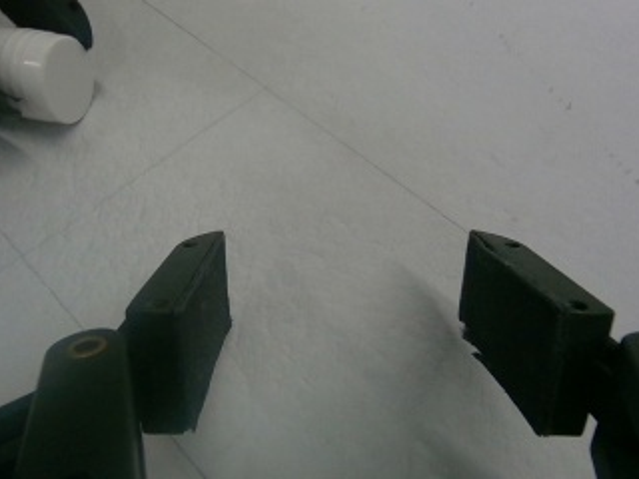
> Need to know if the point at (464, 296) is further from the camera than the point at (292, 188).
No.
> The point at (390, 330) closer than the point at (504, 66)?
Yes.
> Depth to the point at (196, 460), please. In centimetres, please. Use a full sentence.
The point at (196, 460) lies at roughly 9.6 centimetres from the camera.
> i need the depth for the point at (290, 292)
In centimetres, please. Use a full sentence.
The camera is separated from the point at (290, 292) by 11.7 centimetres.
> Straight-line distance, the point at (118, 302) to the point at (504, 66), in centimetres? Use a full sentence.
The distance from the point at (118, 302) to the point at (504, 66) is 15.9 centimetres.
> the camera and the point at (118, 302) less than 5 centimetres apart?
No.
